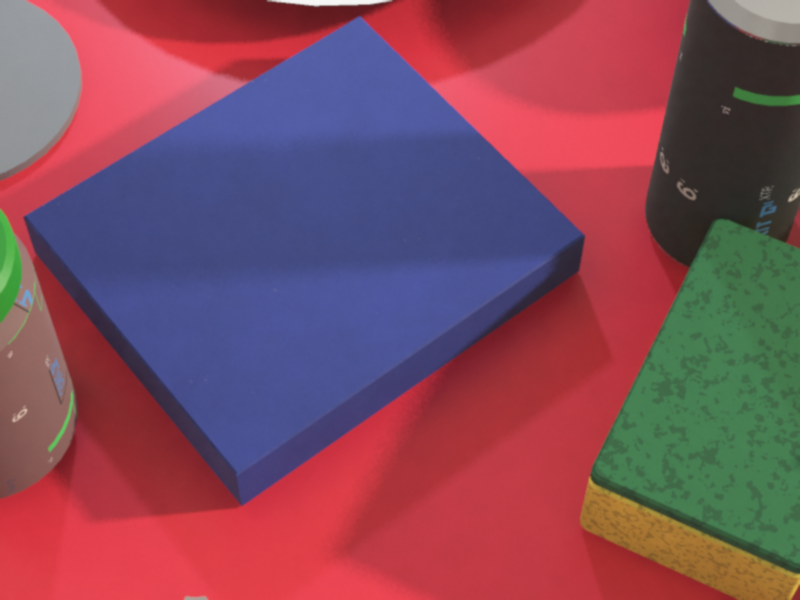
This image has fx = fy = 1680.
the box at (x=303, y=253) camera depth: 579 mm
estimated depth of the point at (x=61, y=402): 542 mm
line length the point at (x=742, y=351) to the box at (x=303, y=253): 152 mm
distance from the point at (x=430, y=328) to the point at (x=61, y=402): 123 mm
measured depth of the point at (x=430, y=328): 563 mm
